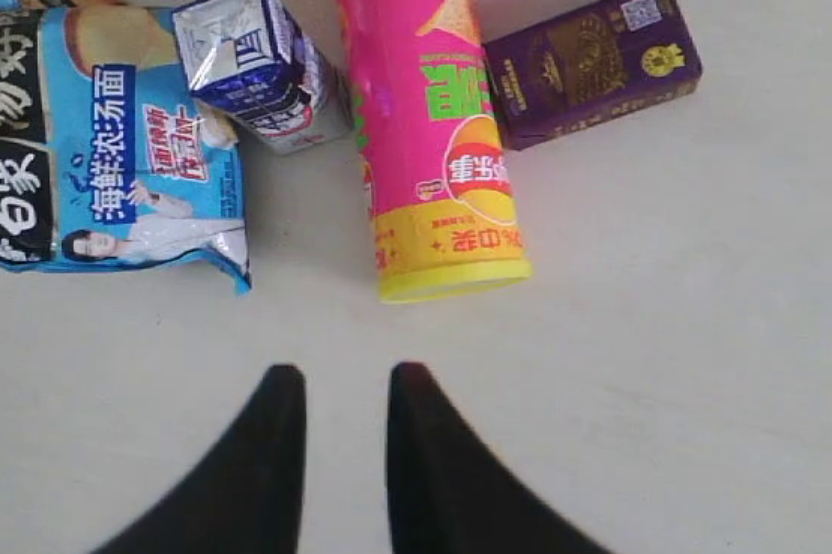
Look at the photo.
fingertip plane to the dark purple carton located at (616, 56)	0.237 m
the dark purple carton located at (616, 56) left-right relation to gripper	right
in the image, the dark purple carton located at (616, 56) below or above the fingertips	above
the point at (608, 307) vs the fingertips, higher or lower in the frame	higher
